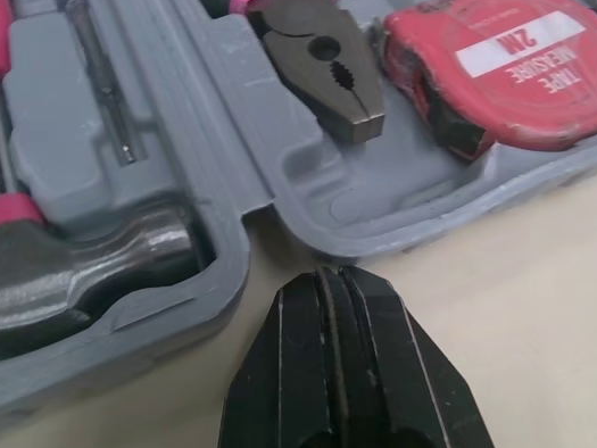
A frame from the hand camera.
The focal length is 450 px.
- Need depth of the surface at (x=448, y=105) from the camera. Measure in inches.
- about 4.6 in
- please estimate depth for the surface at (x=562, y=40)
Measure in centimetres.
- about 12.1 cm
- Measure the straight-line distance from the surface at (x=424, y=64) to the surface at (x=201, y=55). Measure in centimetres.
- about 6.1 cm
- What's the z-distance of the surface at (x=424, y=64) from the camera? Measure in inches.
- about 4.8 in
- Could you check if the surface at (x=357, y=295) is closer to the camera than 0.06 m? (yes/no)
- no
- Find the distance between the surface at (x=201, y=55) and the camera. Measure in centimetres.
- about 12.2 cm
